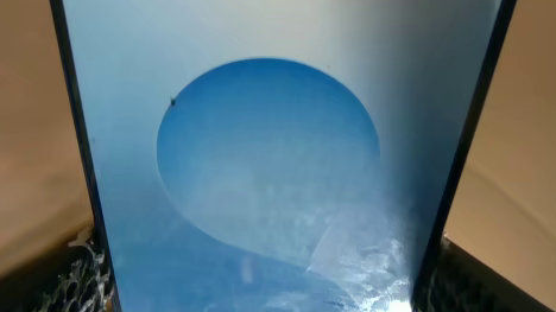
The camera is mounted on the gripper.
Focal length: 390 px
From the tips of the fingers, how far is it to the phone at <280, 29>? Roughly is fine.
About 6cm.
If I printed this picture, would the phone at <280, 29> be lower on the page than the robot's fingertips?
No.
